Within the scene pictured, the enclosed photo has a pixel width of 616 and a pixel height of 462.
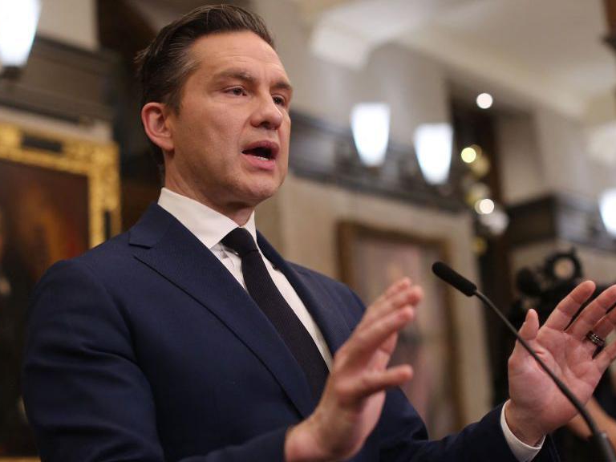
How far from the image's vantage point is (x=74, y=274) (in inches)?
72.2

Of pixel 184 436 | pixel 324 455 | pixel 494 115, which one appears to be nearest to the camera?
pixel 324 455

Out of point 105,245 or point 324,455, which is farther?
point 105,245

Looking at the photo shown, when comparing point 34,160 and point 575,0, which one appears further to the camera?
point 575,0

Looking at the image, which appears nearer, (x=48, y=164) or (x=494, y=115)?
(x=48, y=164)

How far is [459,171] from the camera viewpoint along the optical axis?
9.07 meters

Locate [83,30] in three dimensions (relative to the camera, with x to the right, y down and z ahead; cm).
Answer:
(-128, -114, 605)

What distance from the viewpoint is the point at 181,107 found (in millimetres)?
2198

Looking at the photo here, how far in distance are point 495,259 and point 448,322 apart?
2.72 meters

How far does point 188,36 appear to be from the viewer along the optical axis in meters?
2.25

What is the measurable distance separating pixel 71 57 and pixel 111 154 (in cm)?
58

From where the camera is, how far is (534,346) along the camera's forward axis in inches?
75.7

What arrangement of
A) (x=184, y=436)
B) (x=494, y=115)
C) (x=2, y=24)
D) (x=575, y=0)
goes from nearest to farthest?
(x=184, y=436), (x=2, y=24), (x=575, y=0), (x=494, y=115)

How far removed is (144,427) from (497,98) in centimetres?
897

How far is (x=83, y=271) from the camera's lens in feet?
6.03

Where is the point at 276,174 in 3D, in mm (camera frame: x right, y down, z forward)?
(-63, -112, 2116)

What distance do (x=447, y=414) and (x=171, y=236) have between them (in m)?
6.35

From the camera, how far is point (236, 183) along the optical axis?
2.07 m

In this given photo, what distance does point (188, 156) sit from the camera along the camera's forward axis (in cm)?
215

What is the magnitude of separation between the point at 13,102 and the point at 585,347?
4.13 metres

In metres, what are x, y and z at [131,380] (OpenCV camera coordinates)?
(-0.29, 0.24, 1.73)

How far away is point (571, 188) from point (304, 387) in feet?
30.6

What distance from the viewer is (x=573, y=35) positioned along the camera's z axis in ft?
32.2
